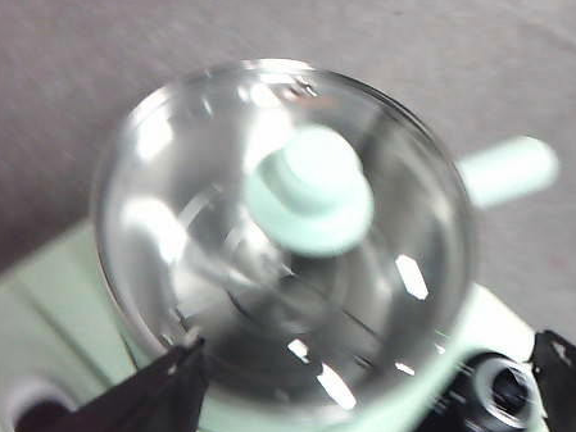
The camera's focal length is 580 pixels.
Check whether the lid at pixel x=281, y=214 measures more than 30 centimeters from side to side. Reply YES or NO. NO
